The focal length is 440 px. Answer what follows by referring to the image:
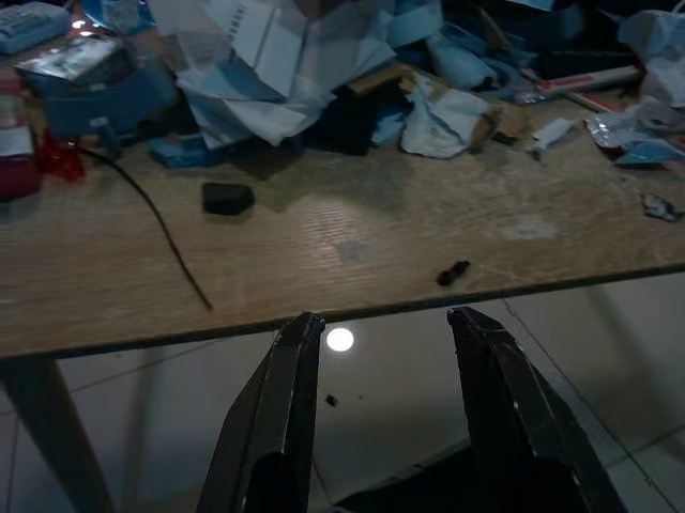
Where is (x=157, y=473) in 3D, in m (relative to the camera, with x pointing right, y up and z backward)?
(-0.371, -0.429, -0.856)

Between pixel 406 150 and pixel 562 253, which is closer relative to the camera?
pixel 562 253

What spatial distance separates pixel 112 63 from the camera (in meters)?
0.40

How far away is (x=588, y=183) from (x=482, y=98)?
0.359ft

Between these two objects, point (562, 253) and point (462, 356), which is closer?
point (462, 356)

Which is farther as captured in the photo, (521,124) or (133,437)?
(133,437)

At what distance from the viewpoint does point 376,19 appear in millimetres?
314

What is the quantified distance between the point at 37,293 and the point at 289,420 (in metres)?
0.24

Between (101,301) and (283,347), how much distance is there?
0.648 ft

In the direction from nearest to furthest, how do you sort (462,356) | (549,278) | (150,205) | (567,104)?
1. (462,356)
2. (549,278)
3. (150,205)
4. (567,104)

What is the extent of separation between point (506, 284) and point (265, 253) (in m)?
0.14

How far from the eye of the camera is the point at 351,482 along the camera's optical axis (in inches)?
33.24

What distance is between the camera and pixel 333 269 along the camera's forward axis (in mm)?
255

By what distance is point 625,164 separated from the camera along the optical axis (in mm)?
314

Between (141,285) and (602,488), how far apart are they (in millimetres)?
243

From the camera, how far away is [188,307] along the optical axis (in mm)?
239

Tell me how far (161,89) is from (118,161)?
6.3 centimetres

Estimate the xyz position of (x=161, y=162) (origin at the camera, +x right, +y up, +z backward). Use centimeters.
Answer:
(-13.8, 6.9, -32.5)

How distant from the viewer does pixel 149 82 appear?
31.4 centimetres

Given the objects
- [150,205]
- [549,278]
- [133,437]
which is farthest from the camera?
[133,437]

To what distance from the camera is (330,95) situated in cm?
30.6

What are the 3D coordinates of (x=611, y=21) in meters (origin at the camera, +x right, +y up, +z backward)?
(0.233, 0.206, -0.387)

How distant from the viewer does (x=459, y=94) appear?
0.34m
